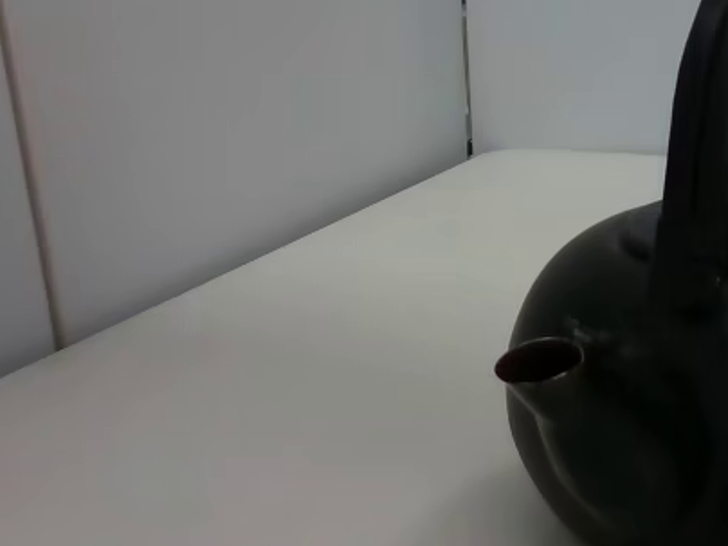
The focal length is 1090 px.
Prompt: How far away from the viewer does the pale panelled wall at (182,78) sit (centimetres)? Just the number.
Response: 54

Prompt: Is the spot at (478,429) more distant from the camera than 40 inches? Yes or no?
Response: no

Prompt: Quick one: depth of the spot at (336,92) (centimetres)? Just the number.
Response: 65

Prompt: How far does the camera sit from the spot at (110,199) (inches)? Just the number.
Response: 20

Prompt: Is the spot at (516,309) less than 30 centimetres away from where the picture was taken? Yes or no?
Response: no

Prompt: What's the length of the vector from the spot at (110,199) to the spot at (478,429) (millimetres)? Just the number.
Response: 220

